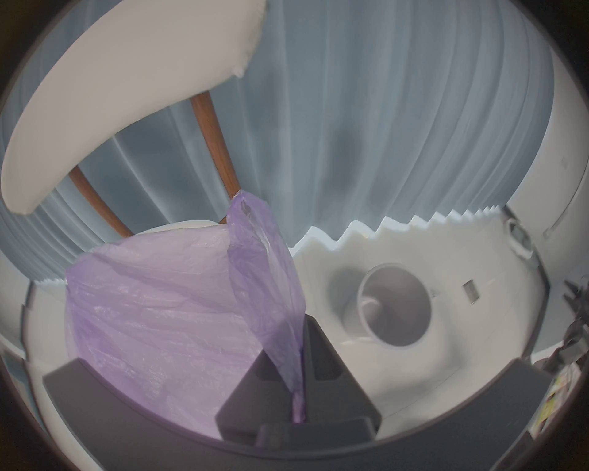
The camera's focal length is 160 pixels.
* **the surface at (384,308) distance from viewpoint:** 0.521 m
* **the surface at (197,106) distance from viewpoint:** 0.148 m
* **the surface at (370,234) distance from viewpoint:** 0.754 m
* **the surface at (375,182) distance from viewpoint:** 0.565 m
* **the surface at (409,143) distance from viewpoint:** 0.391 m
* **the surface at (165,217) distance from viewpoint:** 0.386 m
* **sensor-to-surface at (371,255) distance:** 0.685 m
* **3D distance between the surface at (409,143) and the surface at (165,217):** 0.784 m
